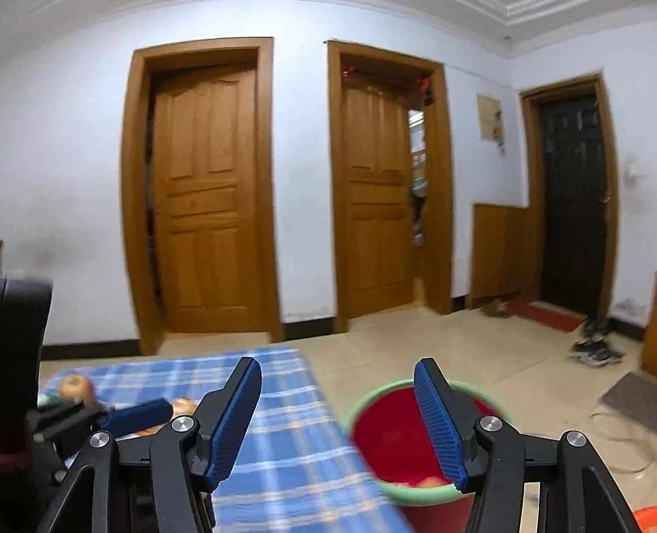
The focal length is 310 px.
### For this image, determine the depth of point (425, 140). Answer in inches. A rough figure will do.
About 88 in.

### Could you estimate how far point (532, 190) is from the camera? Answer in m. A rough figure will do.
About 2.28 m.

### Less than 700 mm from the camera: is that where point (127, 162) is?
No.

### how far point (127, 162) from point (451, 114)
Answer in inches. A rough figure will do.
About 90 in.

